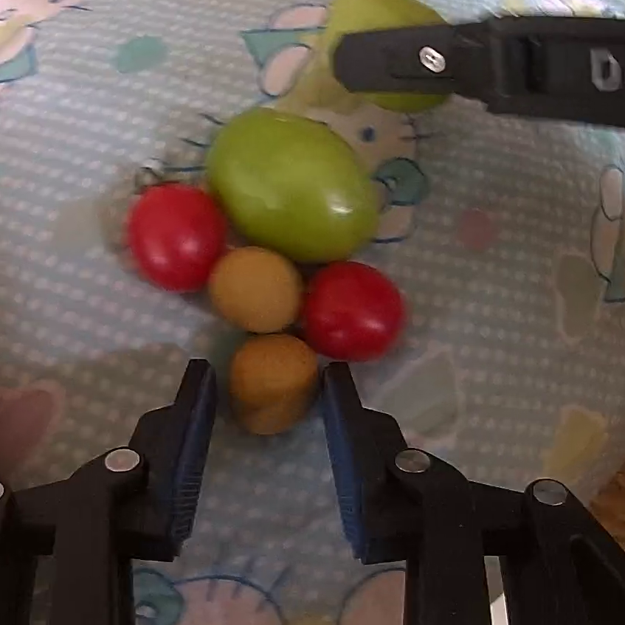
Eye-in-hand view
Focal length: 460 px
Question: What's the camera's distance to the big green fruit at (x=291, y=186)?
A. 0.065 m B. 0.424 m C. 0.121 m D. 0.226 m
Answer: C

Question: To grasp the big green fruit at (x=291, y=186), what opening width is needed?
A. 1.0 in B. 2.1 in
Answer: B

